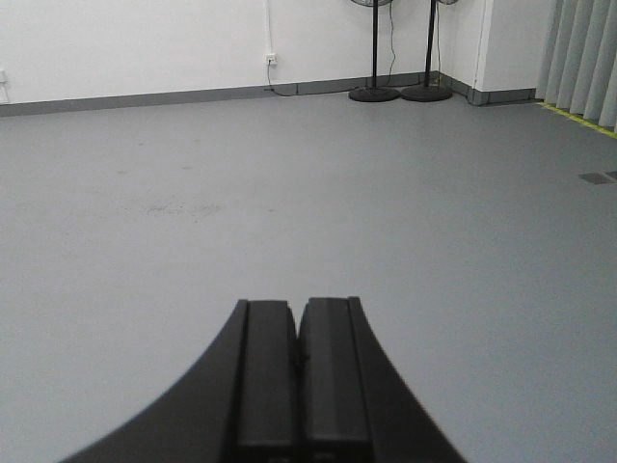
Prompt: how far is it the surface at (25, 134) to the surface at (416, 382)
A: 22.3 ft B: 10.2 ft C: 4.7 ft
Response: B

Prompt: how much further back is the surface at (169, 299) compared to the surface at (416, 382)
A: 1.9 ft B: 1.2 ft
Response: B

Prompt: the surface at (359, 313) further than 0.2 ft from cam
A: Yes B: No
Response: A

